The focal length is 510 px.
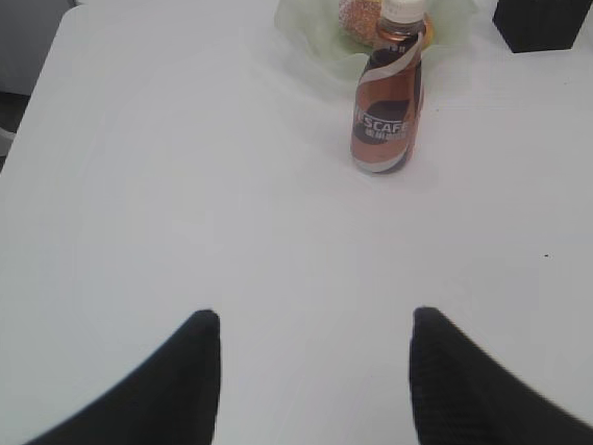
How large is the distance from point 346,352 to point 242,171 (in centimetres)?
19.8

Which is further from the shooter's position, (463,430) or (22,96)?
(22,96)

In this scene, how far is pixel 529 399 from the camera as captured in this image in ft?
0.266

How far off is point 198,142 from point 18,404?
0.267m

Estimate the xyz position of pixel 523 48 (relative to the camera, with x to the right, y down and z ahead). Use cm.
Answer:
(26.0, -19.9, 58.3)

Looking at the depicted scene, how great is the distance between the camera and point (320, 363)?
367mm

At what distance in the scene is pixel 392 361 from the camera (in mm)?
367

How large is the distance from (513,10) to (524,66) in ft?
0.213

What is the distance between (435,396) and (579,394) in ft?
1.018

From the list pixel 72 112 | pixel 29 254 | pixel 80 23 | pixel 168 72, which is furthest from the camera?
pixel 80 23

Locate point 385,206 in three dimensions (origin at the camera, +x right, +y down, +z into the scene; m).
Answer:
(0.078, -0.014, 0.451)

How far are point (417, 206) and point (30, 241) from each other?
0.330 m

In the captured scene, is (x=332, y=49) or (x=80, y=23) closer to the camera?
(x=332, y=49)

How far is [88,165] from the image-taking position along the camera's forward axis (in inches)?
19.20

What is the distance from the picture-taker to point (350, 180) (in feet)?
1.542

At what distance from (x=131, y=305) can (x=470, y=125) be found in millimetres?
360

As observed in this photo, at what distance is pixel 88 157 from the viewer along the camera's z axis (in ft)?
1.622

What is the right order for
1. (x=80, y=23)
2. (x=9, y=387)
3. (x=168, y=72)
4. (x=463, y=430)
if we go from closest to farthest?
(x=463, y=430) < (x=9, y=387) < (x=168, y=72) < (x=80, y=23)

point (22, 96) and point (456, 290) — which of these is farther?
point (22, 96)

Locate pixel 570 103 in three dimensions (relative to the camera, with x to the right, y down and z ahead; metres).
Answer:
(0.286, -0.124, 0.531)

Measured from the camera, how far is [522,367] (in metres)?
0.362

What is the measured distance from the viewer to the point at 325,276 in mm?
409

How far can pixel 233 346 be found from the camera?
37.6 centimetres
